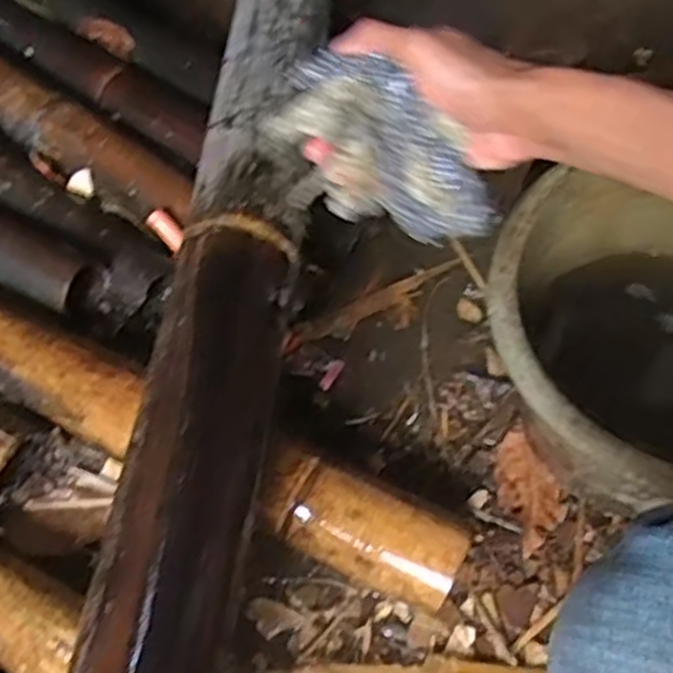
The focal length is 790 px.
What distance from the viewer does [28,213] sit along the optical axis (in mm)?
752

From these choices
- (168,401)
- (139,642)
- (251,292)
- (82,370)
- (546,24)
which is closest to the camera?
(139,642)

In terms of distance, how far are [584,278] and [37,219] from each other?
503 mm

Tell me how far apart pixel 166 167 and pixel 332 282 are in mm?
206

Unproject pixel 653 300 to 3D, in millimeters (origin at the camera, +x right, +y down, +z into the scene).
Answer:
(258, -30, 660)

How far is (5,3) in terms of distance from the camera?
897mm

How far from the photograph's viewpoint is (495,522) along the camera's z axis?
0.653 metres

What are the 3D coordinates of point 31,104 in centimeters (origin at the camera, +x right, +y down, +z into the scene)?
(-31.8, -24.1, 80.6)

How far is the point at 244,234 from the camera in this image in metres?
0.559

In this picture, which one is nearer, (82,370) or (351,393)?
(82,370)

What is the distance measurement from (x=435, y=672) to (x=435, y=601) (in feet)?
0.176

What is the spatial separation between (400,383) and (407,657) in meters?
0.234

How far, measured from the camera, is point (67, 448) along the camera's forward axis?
2.104 ft

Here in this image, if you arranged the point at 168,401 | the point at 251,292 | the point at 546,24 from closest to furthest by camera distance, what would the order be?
the point at 168,401, the point at 251,292, the point at 546,24

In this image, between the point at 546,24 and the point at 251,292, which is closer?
the point at 251,292

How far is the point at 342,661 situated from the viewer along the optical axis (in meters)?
0.592

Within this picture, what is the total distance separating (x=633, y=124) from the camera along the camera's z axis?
412 mm

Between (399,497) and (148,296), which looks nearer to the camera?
(399,497)

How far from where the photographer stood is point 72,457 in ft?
2.109

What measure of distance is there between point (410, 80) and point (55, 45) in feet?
1.909

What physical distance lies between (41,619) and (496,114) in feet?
1.421

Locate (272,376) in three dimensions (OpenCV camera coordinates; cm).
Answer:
(-4.4, 2.7, 54.3)

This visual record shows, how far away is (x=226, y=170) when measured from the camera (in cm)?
59.2
